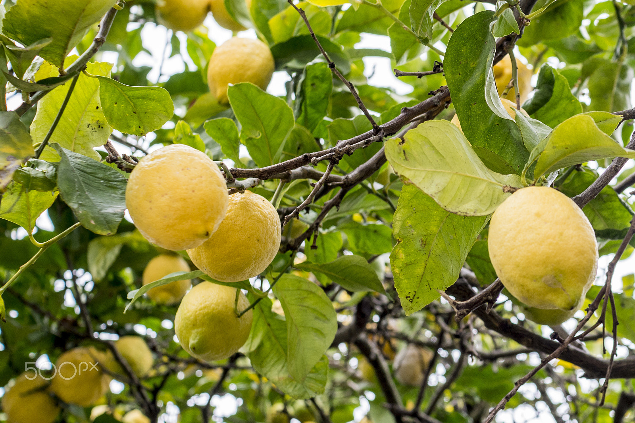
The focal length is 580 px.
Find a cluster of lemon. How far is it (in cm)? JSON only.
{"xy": [208, 239], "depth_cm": 39.2}
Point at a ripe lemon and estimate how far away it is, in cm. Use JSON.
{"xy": [543, 249], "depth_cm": 30.8}
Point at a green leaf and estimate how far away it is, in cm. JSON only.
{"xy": [481, 96], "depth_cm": 40.7}
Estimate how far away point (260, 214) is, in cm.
41.3
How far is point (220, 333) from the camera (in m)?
0.492
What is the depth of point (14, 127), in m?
0.331
